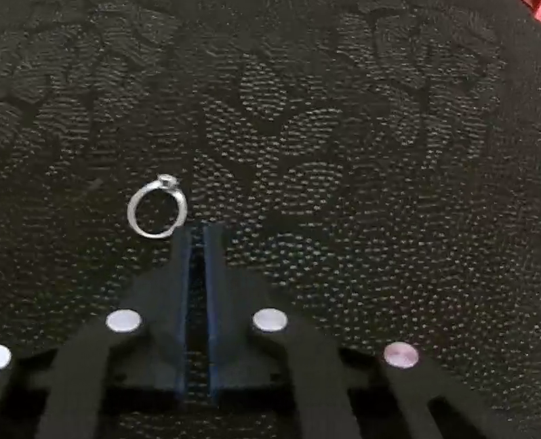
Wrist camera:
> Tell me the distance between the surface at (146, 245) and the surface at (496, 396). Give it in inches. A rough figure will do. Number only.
5
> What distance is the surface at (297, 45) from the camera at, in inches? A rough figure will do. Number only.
7
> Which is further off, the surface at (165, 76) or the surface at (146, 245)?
surface at (165, 76)
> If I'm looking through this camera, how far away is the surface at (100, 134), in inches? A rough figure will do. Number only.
6
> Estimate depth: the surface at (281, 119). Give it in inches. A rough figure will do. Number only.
6
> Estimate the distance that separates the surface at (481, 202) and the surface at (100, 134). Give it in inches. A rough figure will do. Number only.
6
